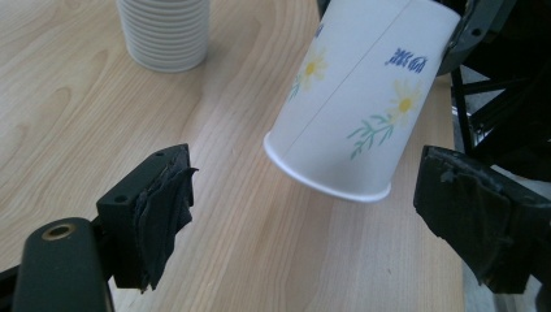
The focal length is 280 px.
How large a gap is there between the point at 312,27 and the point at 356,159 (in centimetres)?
27.2

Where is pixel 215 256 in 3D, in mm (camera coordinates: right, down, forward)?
(-39, 67, 186)

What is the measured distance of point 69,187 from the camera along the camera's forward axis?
0.186 meters

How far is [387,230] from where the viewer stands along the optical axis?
226mm

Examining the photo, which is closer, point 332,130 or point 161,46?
point 332,130

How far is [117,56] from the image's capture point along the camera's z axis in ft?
0.823

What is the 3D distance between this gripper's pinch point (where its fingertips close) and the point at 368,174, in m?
0.032

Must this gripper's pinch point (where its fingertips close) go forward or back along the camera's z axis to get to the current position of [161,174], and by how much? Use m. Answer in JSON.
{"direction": "back", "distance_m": 0.037}

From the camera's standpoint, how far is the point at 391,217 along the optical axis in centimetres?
23.3

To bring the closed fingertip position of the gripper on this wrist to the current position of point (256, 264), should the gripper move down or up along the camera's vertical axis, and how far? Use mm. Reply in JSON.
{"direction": "down", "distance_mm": 67}

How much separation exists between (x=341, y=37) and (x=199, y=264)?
156 millimetres

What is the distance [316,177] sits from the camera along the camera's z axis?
0.408 feet

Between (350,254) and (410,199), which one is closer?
(350,254)

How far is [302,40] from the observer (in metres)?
0.325

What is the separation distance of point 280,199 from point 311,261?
0.165 feet

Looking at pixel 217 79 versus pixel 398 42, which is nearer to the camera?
pixel 398 42

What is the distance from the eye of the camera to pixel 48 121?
0.205 m

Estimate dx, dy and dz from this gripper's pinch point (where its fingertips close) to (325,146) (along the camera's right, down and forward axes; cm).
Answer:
(1.1, -1.1, 0.9)

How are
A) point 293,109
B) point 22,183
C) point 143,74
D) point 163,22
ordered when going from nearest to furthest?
point 293,109, point 22,183, point 163,22, point 143,74

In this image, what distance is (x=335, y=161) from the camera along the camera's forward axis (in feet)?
0.399

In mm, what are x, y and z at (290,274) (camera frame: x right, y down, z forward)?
(11, 81, 191)

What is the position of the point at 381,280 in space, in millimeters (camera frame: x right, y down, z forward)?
(78, 91, 204)

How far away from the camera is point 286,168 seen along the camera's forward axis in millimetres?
128

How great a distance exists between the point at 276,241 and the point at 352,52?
5.45 inches

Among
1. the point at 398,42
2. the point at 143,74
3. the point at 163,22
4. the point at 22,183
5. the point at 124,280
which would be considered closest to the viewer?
the point at 124,280

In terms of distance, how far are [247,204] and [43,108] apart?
0.170m

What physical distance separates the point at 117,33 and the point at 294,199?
227 mm
